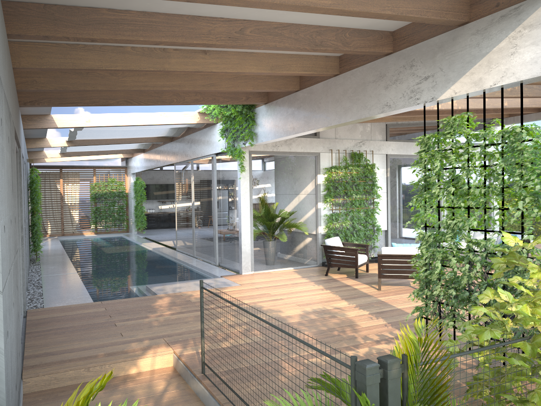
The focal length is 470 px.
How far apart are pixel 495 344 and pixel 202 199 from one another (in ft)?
33.3

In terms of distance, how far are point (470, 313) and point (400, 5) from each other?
9.53 feet

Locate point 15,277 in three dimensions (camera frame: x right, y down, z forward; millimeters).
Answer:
(-2177, 634, 4000)

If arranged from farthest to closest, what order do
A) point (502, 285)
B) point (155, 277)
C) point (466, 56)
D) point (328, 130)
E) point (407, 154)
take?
1. point (407, 154)
2. point (328, 130)
3. point (155, 277)
4. point (466, 56)
5. point (502, 285)

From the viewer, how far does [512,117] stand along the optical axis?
1296 centimetres

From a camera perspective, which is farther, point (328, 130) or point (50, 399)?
point (328, 130)

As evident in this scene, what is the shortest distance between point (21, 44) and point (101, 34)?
1308 mm

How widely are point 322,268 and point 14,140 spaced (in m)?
7.37

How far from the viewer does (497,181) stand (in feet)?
14.7

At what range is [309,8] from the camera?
12.8ft

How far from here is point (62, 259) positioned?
1307 centimetres

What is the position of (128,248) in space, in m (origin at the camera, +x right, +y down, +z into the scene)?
(-4.89, 1.56, 16.16)

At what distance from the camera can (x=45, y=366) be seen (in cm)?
482

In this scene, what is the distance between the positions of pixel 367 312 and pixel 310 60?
3653mm

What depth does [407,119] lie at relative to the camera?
1140cm

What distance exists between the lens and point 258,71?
6.12 m

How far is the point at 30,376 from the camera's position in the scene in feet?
15.1

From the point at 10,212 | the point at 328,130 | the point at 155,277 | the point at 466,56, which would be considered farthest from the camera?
the point at 328,130

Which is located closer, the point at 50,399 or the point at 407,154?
the point at 50,399

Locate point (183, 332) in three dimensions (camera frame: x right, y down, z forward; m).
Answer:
(-1.11, 1.63, 5.93)

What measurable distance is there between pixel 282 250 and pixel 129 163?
1313 cm

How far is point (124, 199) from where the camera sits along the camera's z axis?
2183cm

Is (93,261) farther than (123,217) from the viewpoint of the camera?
No
